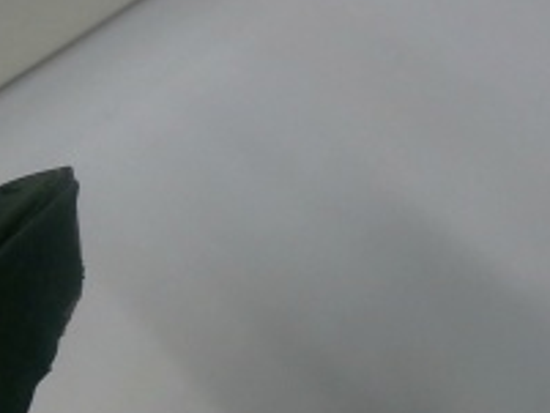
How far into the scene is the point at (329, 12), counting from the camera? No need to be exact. Approximately 322 mm.
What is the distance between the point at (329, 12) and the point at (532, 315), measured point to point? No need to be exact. Approximately 187 mm.
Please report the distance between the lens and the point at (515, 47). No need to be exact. Approximately 299 mm.
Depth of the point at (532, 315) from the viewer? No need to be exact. Approximately 229 mm.
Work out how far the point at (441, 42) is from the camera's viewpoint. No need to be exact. Approximately 304 mm.
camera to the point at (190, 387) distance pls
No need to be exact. Approximately 223 mm.
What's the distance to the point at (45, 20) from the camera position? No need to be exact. Approximately 293 mm.
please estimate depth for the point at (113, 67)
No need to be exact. Approximately 310 mm.
